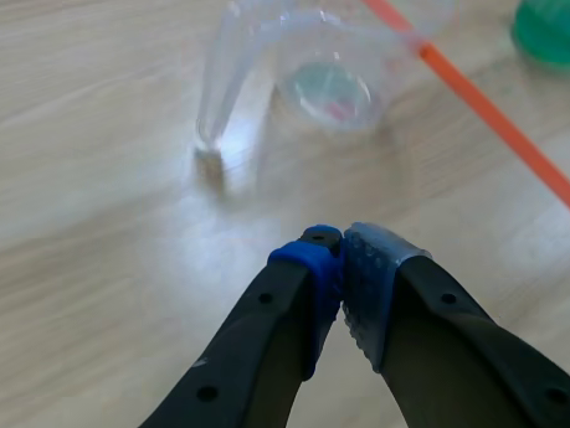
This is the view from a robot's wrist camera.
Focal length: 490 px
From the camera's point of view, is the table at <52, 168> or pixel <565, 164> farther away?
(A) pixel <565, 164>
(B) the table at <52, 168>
(A)
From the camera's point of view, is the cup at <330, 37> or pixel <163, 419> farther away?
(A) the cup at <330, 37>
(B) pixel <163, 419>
(A)
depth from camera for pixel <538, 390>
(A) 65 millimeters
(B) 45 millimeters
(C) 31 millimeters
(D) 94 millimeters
(A)
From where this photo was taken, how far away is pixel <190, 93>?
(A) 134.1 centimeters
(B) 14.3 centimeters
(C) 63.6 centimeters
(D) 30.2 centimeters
(D)
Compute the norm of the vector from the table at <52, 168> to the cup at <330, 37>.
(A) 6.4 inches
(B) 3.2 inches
(A)
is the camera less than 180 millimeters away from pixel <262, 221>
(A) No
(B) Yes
(A)
